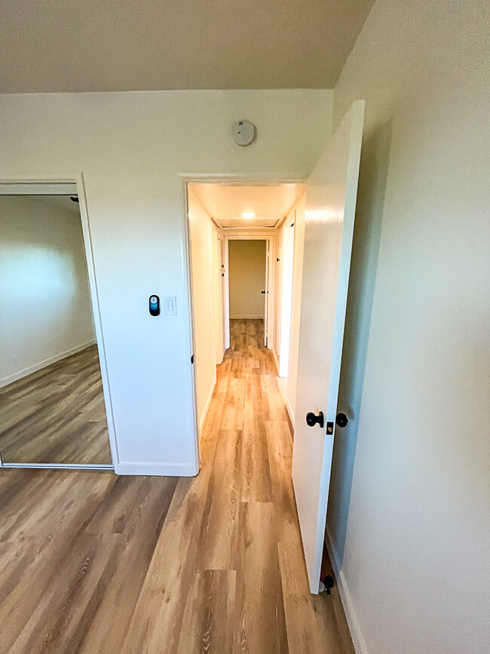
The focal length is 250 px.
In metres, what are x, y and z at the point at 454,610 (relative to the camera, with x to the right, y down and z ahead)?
(0.45, 0.61, 0.54)

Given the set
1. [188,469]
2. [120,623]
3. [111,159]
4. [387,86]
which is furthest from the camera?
[188,469]

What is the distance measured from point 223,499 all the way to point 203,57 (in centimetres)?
249

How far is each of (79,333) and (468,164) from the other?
2976mm

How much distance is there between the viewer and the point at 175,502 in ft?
5.48

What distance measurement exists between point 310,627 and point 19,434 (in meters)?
2.64

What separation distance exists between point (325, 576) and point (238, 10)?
99.2 inches

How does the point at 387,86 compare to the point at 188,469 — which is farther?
the point at 188,469

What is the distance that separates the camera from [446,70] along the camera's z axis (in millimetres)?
566

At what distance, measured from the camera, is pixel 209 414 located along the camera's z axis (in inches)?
106

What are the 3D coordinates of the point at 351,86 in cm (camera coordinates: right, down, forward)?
(48, -109, 113)

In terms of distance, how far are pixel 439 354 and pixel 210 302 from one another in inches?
106

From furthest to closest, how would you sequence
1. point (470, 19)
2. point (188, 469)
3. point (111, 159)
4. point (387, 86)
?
1. point (188, 469)
2. point (111, 159)
3. point (387, 86)
4. point (470, 19)

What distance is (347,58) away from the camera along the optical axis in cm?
116

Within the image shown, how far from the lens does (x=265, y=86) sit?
53.9 inches

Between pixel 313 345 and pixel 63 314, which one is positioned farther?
pixel 63 314

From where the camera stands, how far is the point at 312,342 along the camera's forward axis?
4.11 feet

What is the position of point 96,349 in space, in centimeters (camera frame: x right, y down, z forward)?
(-140, 21, 234)

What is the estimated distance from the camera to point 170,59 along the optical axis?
118cm

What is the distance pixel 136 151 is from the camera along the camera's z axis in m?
1.46

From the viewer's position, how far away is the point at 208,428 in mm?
2469

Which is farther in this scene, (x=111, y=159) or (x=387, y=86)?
(x=111, y=159)

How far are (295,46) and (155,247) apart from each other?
1.17 m
